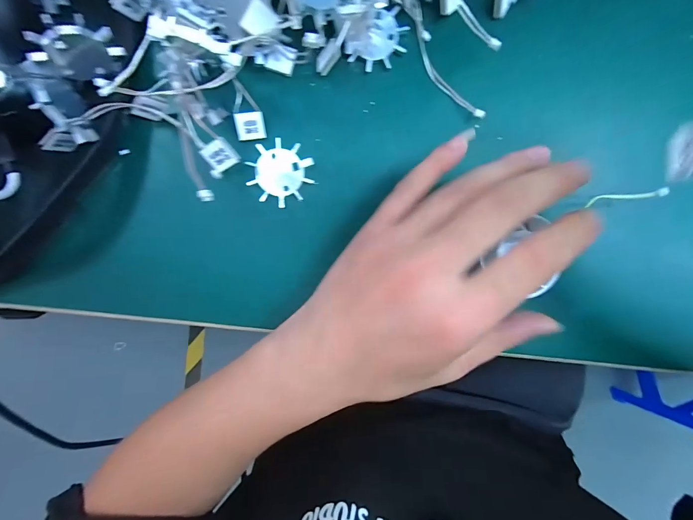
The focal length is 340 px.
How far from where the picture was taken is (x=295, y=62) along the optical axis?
0.208 m

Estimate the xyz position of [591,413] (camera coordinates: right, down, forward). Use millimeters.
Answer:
(720, 452, 988)

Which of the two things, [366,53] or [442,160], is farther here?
[366,53]

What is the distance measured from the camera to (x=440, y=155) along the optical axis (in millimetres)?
179

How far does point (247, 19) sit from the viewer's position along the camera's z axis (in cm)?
17.7

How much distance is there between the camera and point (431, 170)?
17.9cm

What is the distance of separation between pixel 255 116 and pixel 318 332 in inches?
5.33

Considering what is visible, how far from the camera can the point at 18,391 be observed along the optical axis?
0.257 m

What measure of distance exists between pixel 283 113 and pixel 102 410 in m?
0.375

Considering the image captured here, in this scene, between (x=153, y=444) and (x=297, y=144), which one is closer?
(x=297, y=144)

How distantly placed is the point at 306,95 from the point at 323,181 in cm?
5.4

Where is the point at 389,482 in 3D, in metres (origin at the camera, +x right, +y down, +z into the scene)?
(0.033, 0.171, 0.259)

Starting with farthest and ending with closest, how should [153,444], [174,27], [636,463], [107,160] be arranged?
[636,463] → [153,444] → [107,160] → [174,27]

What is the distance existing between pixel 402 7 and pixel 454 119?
7.2 cm

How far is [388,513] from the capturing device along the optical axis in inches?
9.23

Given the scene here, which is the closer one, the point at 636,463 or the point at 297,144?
the point at 297,144

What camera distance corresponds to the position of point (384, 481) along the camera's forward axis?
259 millimetres

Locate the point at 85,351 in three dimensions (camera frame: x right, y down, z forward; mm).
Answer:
(-261, 92, 335)

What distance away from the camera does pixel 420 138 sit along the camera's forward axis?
0.221 m

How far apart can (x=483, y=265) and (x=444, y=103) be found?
0.126 m

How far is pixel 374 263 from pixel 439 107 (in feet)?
0.402

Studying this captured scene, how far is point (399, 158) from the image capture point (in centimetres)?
22.3

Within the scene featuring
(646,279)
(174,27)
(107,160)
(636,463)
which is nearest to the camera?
(174,27)
